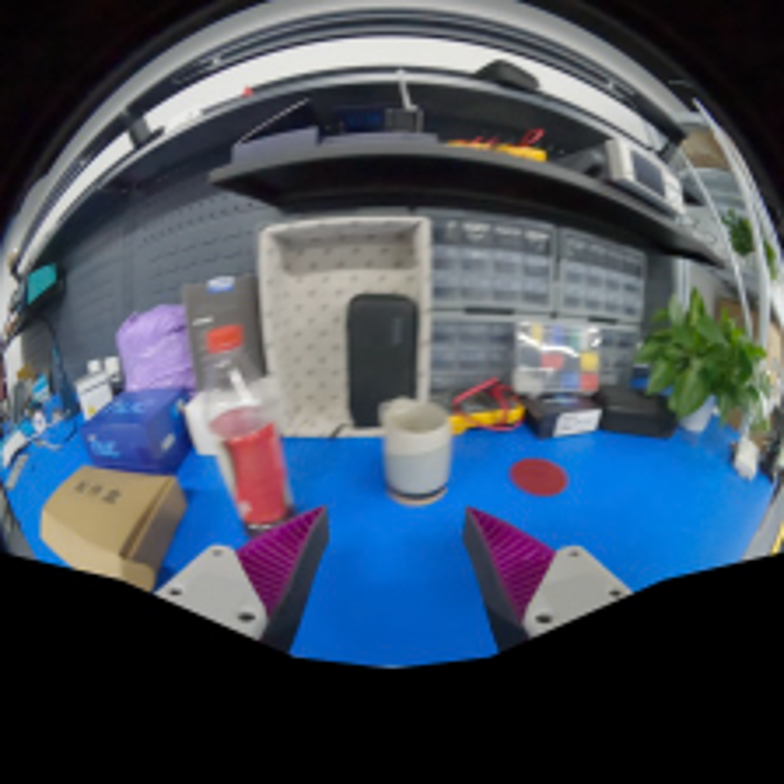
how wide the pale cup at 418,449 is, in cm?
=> 7.4 cm
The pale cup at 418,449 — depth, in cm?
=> 33.7 cm
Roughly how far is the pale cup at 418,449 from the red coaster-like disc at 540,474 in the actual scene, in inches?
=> 8.3 in
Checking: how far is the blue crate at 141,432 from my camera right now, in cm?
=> 34.1 cm
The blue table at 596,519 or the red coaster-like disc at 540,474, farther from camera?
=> The red coaster-like disc
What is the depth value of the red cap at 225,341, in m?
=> 0.239 m
